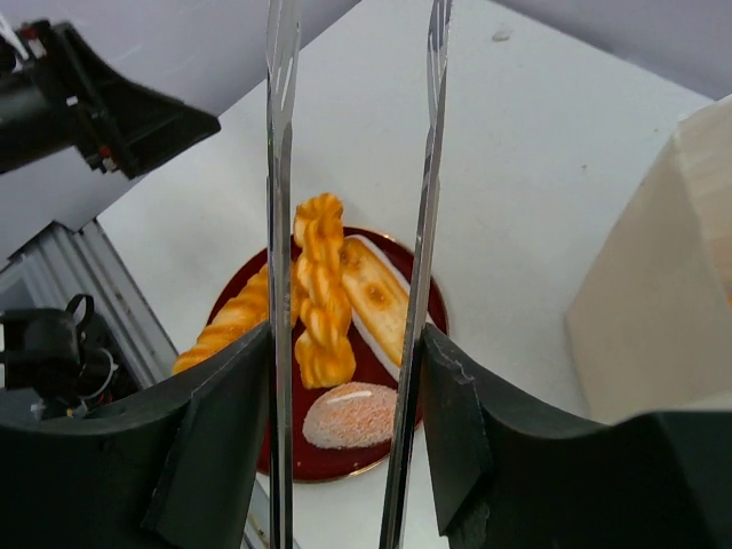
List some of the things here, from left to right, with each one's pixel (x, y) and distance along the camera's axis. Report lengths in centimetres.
- yellow twisted bread: [243, 312]; 53.1 cm
- dark red plate: [310, 462]; 47.9 cm
- yellow twisted bread: [324, 353]; 49.1 cm
- pink oval bread: [351, 414]; 43.9 cm
- yellow oblong pastry: [378, 293]; 49.4 cm
- beige box: [649, 324]; 26.6 cm

